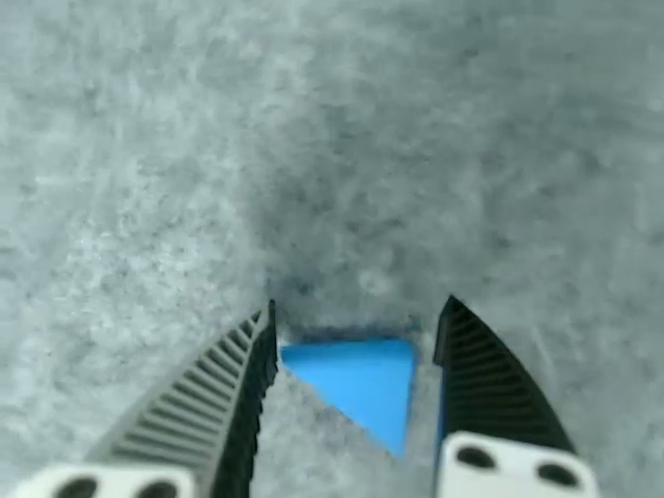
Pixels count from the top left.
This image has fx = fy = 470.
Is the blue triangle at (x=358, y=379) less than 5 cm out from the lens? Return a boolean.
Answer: False
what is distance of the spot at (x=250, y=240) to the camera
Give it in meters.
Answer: 0.119 m.
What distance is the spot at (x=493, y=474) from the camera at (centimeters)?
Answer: 7.1 cm.
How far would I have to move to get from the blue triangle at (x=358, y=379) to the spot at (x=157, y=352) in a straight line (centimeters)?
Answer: 5.6 cm.
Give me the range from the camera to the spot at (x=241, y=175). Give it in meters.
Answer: 0.113 m.
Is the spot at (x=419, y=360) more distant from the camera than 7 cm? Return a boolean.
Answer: True
